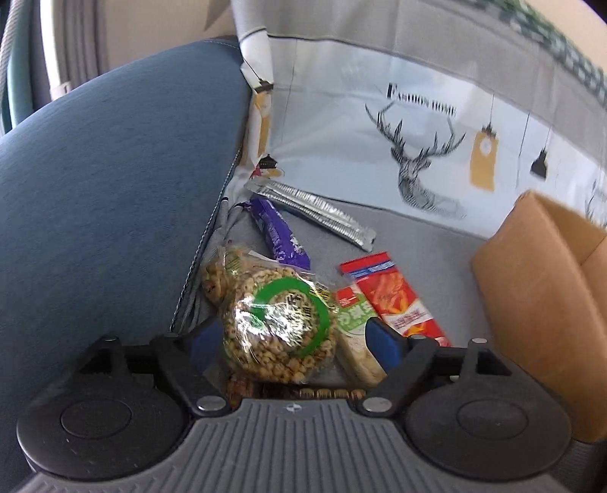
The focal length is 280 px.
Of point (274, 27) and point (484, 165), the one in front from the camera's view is point (274, 27).
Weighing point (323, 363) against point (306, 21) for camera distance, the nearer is point (323, 363).
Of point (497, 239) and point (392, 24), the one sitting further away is point (392, 24).
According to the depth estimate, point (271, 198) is 12.7 in from the camera.
